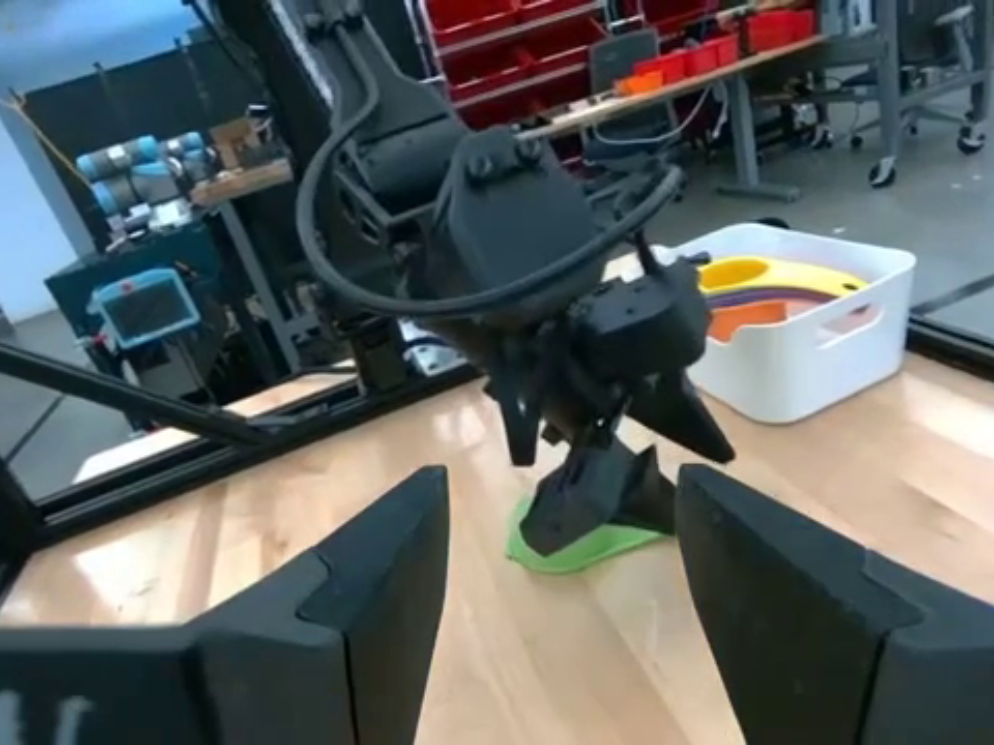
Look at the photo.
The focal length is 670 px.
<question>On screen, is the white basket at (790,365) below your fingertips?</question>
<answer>no</answer>
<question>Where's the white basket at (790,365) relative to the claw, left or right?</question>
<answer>right</answer>
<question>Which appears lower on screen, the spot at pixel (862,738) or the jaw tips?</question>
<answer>the spot at pixel (862,738)</answer>
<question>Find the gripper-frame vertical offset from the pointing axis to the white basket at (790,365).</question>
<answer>down: 8.8 centimeters</answer>
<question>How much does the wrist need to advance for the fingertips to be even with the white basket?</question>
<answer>approximately 30.9 centimeters</answer>
